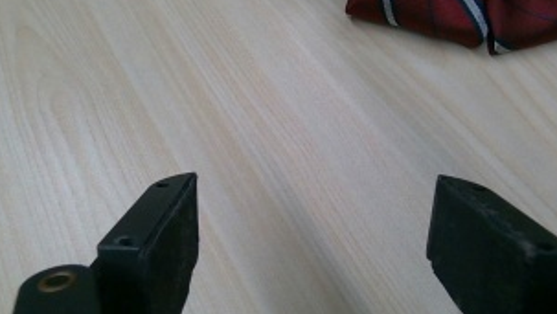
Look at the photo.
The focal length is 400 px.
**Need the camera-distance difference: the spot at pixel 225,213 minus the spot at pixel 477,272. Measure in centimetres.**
9.2 cm

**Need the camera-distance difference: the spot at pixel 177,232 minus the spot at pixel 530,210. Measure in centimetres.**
-8.0 cm

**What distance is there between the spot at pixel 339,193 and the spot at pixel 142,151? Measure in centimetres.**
9.2 cm

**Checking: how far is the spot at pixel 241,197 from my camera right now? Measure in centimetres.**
17.3 cm

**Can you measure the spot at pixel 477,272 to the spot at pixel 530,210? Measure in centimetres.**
10.7 cm

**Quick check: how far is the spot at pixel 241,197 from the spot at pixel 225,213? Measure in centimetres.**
1.0 cm

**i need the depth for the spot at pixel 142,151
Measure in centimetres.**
18.4 cm

